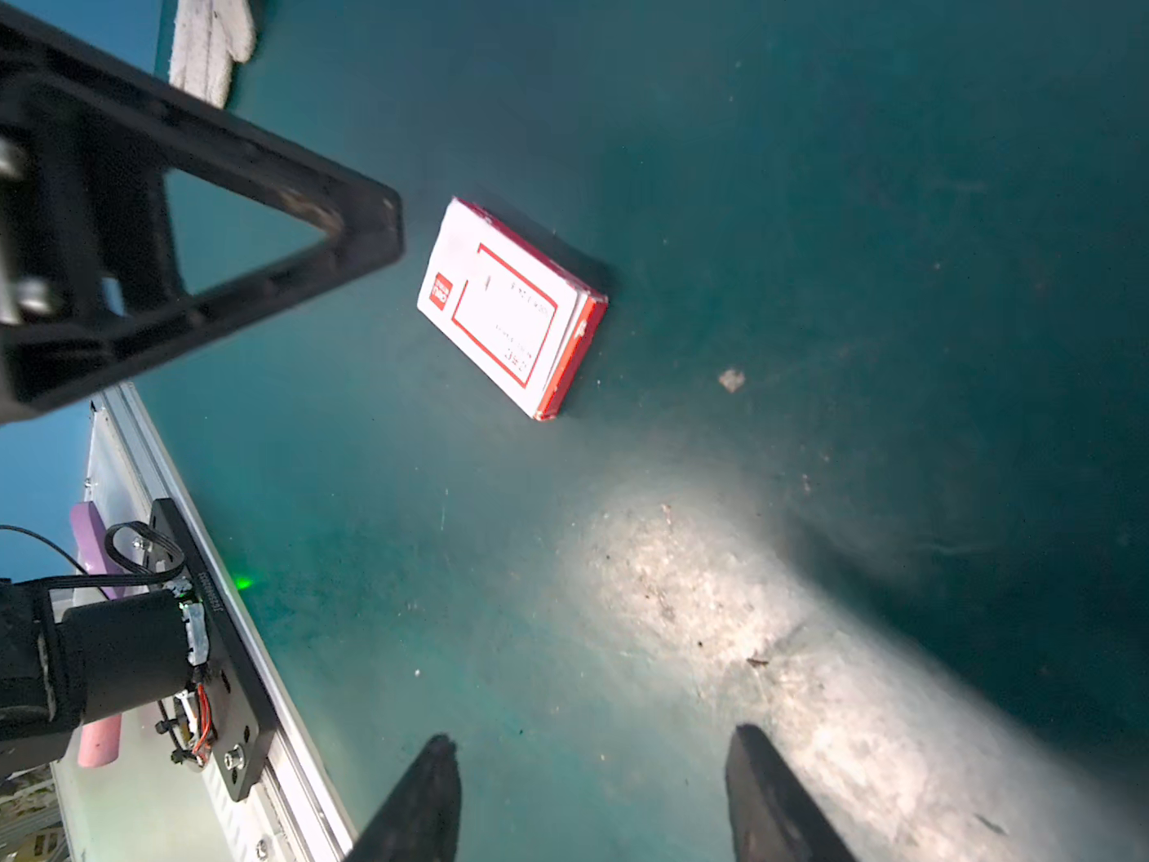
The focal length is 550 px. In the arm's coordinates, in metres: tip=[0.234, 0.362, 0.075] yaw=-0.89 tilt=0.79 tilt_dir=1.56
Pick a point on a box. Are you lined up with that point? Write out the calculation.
Box: pixel (499, 297)
Going straight down, the gripper lands at: (724, 650)
Gap right in the picture ≈ -0.069 m
Gap up in the picture ≈ 0.094 m
Picture right, in the arm's axes = (cos(yaw), sin(yaw)) = (cos(-0.89), sin(-0.89)) = (0.629, -0.777)
Picture up, in the arm's axes = (-sin(yaw), cos(yaw)) = (0.777, 0.629)
Move = gap right × picture right + gap up × picture up = -0.069 × (0.629, -0.777) + 0.094 × (0.777, 0.629) = (0.030, 0.113) m
New position = tip + move = (0.234, 0.362) + (0.030, 0.113) = (0.264, 0.475) m
Length of the move = √(0.030² + 0.113²) = 0.117 m
Lined up (within 0.02 m)? 0.117 ≥ 0.02, so no
